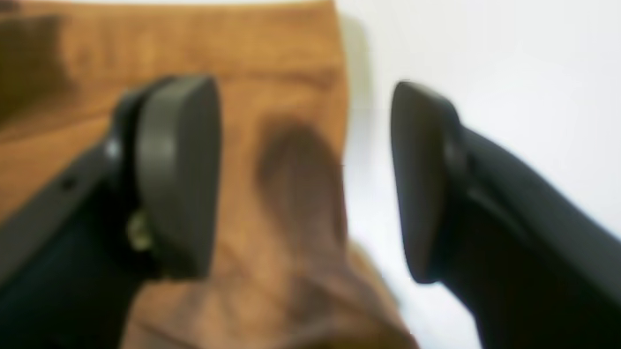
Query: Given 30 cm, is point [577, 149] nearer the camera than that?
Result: Yes.
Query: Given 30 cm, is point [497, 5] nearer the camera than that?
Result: Yes.
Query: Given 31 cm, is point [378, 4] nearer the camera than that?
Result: Yes.
